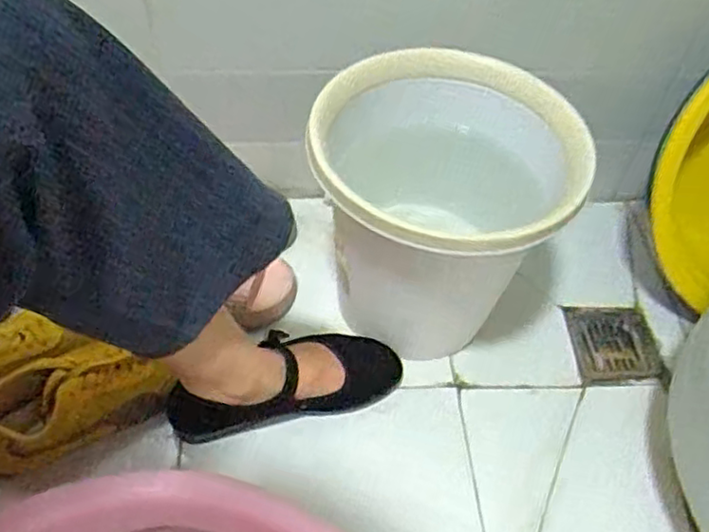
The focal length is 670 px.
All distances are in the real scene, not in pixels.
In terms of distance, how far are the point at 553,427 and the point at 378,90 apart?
405mm

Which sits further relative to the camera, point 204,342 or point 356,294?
point 356,294

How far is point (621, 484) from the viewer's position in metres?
0.687

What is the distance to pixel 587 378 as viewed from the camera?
29.99 inches

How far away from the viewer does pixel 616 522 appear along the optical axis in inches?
26.00

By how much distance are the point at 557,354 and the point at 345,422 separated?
26.8 centimetres

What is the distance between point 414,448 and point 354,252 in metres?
0.216

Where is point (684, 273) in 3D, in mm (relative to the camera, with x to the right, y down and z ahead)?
(402, 11, 818)

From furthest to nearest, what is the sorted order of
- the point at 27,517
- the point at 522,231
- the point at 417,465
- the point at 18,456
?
the point at 417,465 → the point at 18,456 → the point at 522,231 → the point at 27,517

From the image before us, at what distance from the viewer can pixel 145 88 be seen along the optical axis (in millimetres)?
374

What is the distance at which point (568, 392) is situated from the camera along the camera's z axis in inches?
29.33

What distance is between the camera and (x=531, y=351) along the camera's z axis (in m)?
0.774

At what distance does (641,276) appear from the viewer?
85.2 cm

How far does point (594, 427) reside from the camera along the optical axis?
72.5 centimetres

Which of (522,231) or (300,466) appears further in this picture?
(300,466)

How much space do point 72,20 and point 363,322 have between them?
1.492 ft

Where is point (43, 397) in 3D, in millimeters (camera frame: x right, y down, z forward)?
(-291, 123, 610)

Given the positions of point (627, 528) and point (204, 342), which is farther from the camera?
point (627, 528)

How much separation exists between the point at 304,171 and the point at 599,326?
408 mm

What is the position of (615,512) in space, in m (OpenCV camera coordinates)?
(0.269, 0.254, 0.667)

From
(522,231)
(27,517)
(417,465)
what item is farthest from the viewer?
(417,465)

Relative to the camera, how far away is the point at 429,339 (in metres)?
0.725

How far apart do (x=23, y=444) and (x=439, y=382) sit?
423 millimetres
